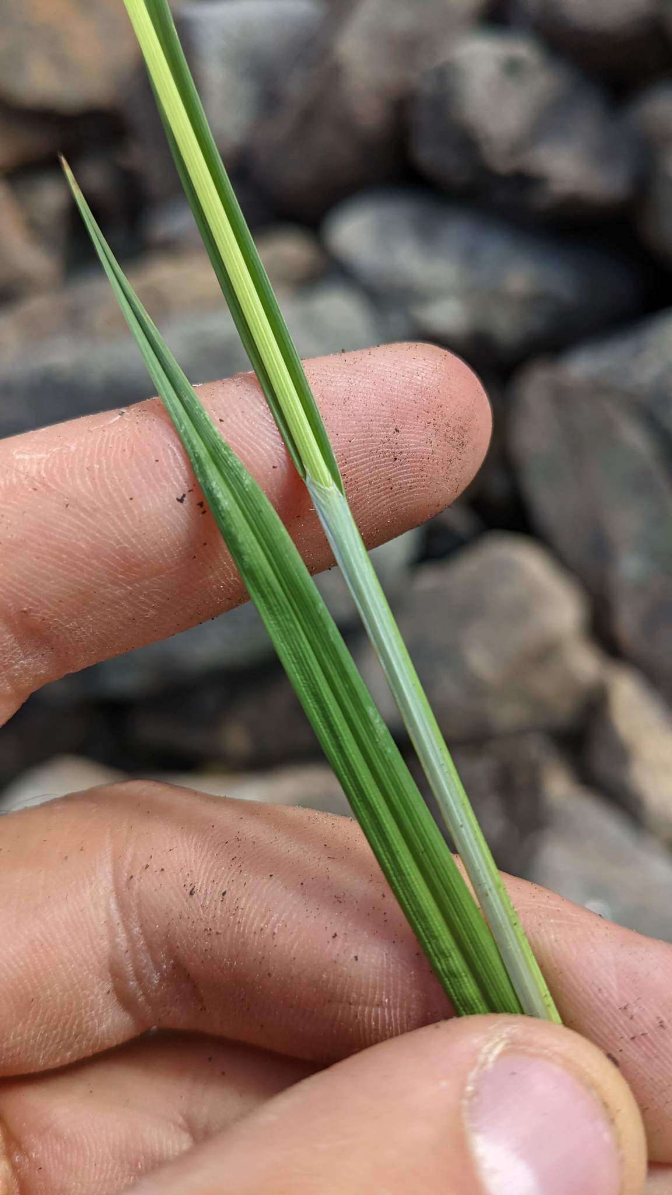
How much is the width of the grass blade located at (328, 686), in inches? approx. 0.2in
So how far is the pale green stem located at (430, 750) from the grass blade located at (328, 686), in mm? approx. 12mm
